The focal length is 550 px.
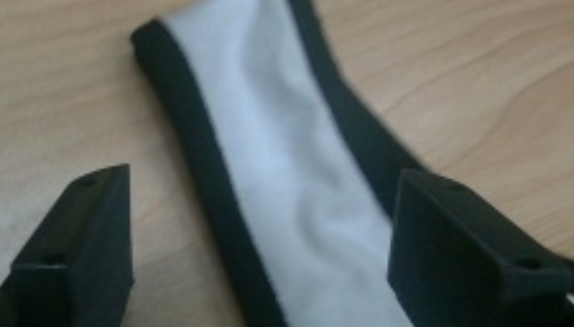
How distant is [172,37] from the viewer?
5.60 inches

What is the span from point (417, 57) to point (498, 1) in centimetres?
4.2

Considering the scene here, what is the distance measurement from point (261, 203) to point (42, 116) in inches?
2.29

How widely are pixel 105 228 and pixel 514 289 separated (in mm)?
56

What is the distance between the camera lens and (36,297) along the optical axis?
2.51 inches

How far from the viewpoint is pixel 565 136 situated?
0.176 meters

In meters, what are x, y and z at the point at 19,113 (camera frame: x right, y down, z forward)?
(-0.066, -0.012, 0.127)

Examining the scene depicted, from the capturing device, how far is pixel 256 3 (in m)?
0.154

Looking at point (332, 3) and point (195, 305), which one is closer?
point (195, 305)

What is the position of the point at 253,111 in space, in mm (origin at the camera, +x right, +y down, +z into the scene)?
(-9, -14, 143)

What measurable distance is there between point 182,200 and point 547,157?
0.107 metres

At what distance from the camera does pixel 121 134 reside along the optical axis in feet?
0.437

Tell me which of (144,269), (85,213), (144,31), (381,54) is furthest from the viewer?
(381,54)

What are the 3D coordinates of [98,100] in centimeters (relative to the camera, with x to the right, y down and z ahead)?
(-4.8, -1.6, 13.5)

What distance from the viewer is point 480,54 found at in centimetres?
18.0

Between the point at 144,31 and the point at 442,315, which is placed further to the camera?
the point at 144,31

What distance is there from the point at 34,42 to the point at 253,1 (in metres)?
0.060

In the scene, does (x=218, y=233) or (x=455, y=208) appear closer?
(x=455, y=208)

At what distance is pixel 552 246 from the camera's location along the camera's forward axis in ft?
0.517

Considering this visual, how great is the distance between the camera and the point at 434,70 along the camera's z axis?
0.172 m

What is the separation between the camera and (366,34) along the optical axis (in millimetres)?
170

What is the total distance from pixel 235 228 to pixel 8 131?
0.059 meters

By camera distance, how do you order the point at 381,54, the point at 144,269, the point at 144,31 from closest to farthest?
1. the point at 144,269
2. the point at 144,31
3. the point at 381,54
